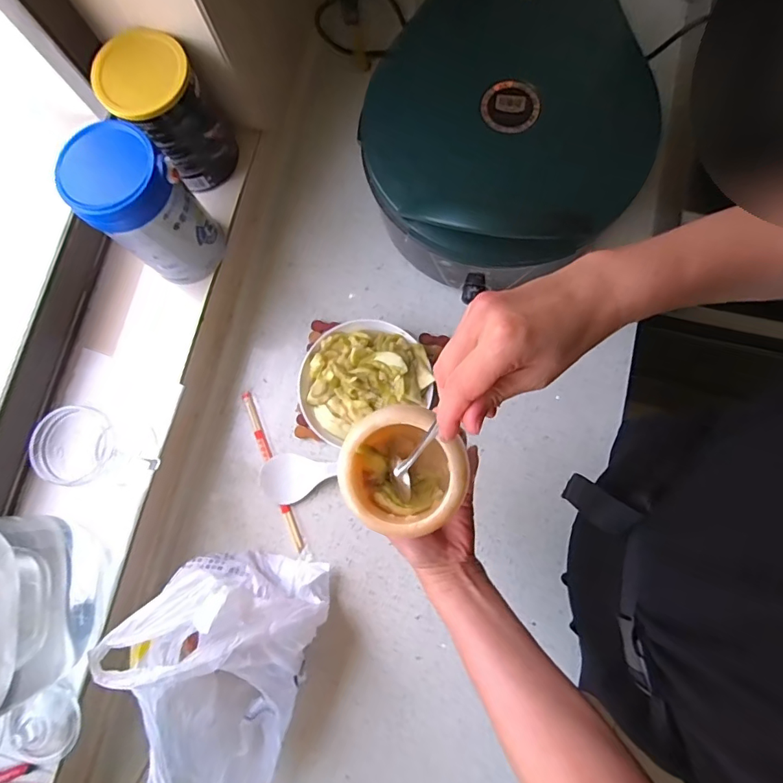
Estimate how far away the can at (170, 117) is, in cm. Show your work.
Edges: (106, 41), (235, 169)
Actual size ≈ 21.2 cm
Size in pixels = √((235 − 106)² + (169 − 41)²) = 182 px
Focal length ≈ 480 px
Distance from the camera = focal length × actual size / size in pixels = 480 × 21.2 / 182 = 55.9 cm
